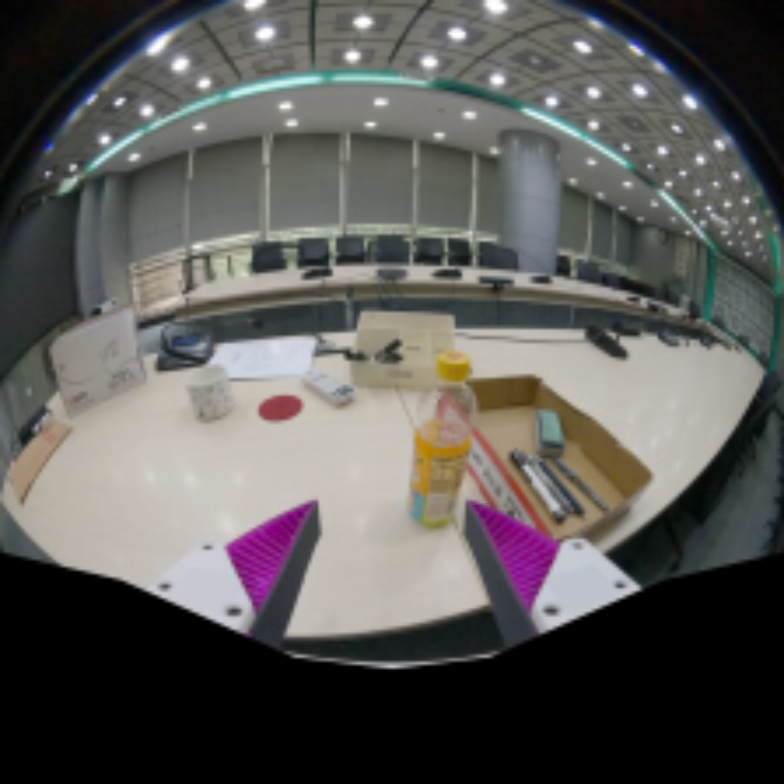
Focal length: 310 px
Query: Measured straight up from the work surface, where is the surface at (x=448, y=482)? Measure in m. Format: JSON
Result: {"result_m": 0.082}
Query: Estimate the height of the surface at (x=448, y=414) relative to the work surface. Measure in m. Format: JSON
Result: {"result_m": 0.164}
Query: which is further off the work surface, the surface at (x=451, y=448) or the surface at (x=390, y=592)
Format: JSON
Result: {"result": "surface at (x=451, y=448)"}
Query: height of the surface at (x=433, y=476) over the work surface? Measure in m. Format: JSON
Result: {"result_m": 0.091}
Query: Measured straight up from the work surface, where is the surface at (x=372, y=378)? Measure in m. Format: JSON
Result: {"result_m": 0.022}
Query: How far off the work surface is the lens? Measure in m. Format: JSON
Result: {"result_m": 0.315}
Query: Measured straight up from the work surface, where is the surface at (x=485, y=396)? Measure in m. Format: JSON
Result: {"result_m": 0.031}
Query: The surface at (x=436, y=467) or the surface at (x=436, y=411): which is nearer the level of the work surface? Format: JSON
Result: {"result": "surface at (x=436, y=467)"}
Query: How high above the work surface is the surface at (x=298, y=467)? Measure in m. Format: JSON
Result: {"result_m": 0.000}
